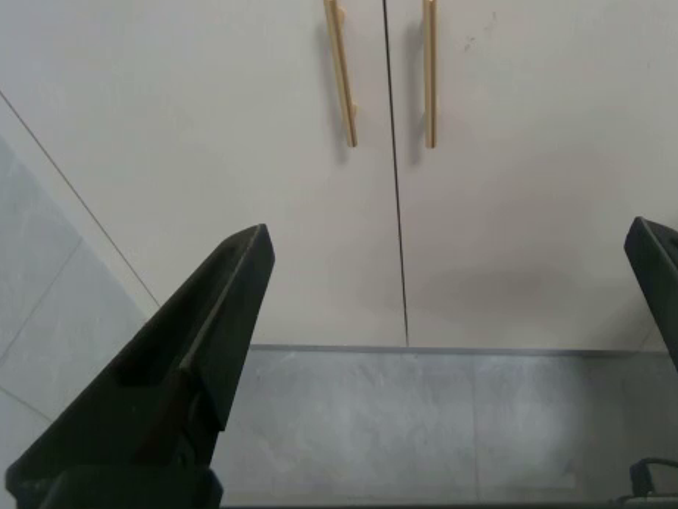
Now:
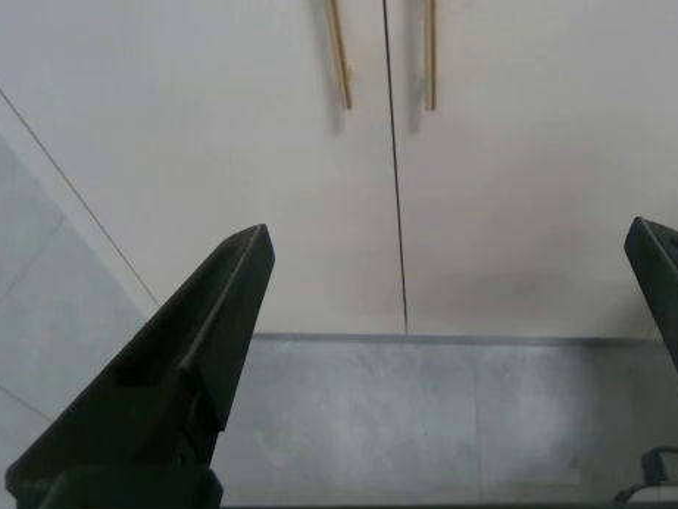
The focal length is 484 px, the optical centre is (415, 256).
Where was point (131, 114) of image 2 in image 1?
[148, 146]
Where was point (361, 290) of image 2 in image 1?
[363, 306]
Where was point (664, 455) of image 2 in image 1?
[651, 466]
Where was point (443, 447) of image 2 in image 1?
[442, 455]
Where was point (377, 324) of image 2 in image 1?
[379, 337]
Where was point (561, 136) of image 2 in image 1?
[553, 166]
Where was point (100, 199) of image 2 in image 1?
[116, 222]
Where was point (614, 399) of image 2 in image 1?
[607, 408]
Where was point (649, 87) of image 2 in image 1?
[636, 123]
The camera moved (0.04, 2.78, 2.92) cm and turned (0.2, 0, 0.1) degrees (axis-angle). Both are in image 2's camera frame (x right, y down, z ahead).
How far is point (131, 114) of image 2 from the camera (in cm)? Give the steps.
Match in image 1: (148, 146)
Lens distortion: small
Corrected for the turn = (148, 146) rotated by (-0.2, 0, -0.1) degrees = (148, 148)
Shift in y = 148 - 114 = 34 px
Pixels from centre = 148 - 256 = -108 px
Depth = (focal length * move down - pixels from centre * move ahead) / shift = (484 * 2.78 - (-108) * 2.92) / 34 = (1345.52 - (-315.36)) / 34 = 1660.88 / 34 = 48.8 cm
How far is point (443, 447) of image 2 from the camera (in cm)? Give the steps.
Match in image 1: (442, 455)
Lens distortion: small
Corrected for the turn = (442, 455) rotated by (-0.2, 0, -0.1) degrees = (442, 457)
Shift in y = 457 - 447 = 10 px
Pixels from centre = 457 - 256 = 201 px
Depth = (focal length * move down - pixels from centre * move ahead) / shift = (484 * 2.78 - 201 * 2.92) / 10 = (1345.52 - 586.92) / 10 = 758.6 / 10 = 75.9 cm
